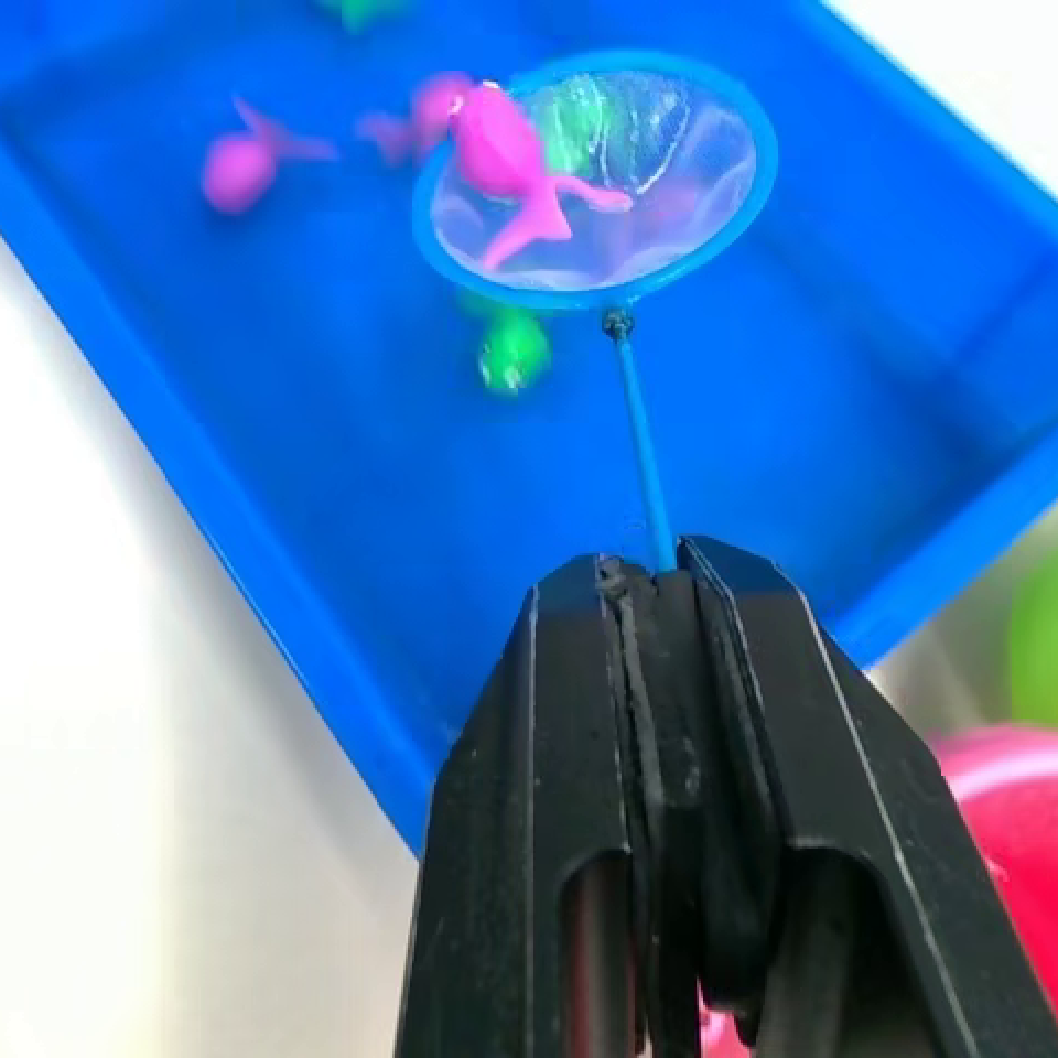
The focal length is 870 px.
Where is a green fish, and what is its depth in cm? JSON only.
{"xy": [516, 349], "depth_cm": 22.6}
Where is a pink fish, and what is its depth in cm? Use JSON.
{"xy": [508, 155], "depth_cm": 17.9}
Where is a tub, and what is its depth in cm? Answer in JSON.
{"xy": [999, 384], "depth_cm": 22.9}
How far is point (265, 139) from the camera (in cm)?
26.1
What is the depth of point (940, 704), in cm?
21.2
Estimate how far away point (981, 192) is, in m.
0.21
